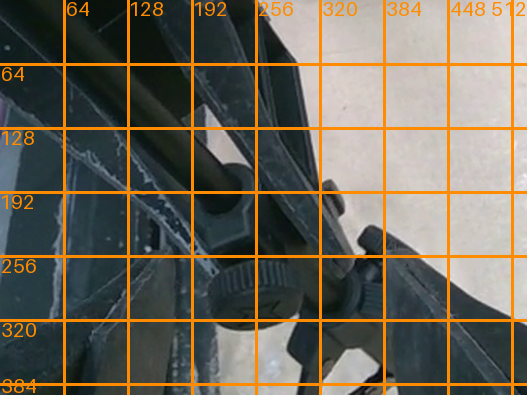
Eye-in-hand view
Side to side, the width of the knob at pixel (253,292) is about twenty millimetres.
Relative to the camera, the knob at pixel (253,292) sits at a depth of one hundred fifty-eight millimetres.
